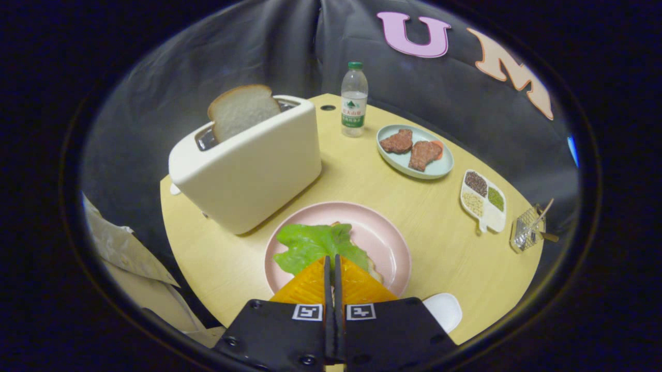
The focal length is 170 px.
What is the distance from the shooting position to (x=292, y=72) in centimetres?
58.3

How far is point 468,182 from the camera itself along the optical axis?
0.305 meters

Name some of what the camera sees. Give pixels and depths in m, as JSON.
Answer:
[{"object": "toaster", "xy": [248, 165], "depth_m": 0.179}, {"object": "pink plate", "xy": [385, 243], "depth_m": 0.235}, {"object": "bottle", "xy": [354, 101], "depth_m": 0.325}]

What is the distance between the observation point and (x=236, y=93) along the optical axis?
0.154 m

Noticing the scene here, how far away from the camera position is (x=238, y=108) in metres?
0.168

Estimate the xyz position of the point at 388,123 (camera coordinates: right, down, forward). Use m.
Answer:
(0.169, -0.251, 0.475)

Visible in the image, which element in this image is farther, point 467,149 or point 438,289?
point 467,149

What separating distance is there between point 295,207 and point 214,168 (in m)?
0.166

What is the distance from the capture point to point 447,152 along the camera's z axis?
0.357 metres

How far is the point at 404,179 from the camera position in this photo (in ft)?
1.093

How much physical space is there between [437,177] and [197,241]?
0.507 m

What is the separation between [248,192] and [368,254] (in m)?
0.194

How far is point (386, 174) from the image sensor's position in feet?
1.121

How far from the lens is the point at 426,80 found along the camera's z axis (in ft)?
1.311

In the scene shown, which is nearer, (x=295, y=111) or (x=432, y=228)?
(x=295, y=111)

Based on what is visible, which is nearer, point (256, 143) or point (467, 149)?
point (256, 143)

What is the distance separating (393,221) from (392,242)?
54 millimetres

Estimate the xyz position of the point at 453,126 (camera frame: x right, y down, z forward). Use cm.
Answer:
(43.3, -27.5, 45.9)
